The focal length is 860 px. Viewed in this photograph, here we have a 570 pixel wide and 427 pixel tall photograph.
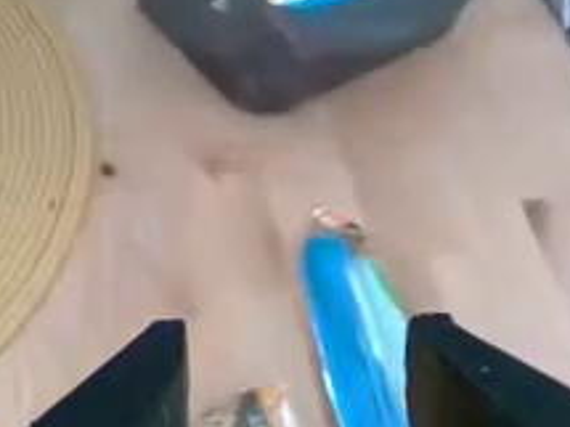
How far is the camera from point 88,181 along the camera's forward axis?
40.7 cm

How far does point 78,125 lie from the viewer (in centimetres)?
42.4

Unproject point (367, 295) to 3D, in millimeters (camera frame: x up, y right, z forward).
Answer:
(-36, 35, 382)

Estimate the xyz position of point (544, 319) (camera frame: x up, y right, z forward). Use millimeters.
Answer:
(-51, 125, 429)

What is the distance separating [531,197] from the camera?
0.475 metres

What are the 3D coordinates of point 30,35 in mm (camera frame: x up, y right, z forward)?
(96, -138, 451)

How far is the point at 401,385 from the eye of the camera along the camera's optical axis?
36.5cm

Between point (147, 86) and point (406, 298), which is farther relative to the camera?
point (147, 86)

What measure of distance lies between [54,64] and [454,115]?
0.743 feet

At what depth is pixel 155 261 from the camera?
391mm

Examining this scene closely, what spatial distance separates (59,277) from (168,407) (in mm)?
303

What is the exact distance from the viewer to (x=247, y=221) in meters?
0.418

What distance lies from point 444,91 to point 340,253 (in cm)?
16.3

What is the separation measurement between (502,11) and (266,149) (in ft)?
0.714

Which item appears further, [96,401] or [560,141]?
[560,141]

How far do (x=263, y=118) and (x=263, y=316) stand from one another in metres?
0.122

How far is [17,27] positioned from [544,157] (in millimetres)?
302

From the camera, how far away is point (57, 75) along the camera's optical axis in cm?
44.0

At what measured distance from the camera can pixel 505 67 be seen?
1.763 ft

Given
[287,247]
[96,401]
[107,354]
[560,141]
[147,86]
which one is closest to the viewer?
[96,401]

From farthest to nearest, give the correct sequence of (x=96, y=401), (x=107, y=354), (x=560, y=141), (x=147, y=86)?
(x=560, y=141) > (x=147, y=86) > (x=107, y=354) > (x=96, y=401)

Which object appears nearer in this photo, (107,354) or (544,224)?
(107,354)

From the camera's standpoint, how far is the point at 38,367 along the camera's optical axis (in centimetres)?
34.6
